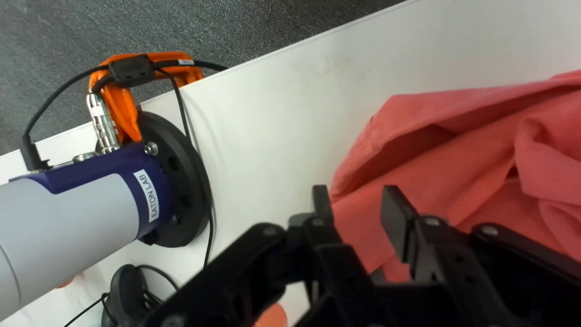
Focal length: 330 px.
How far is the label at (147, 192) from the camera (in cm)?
33.6
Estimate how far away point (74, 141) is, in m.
0.437
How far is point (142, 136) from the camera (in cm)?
34.8
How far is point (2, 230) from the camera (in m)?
0.230
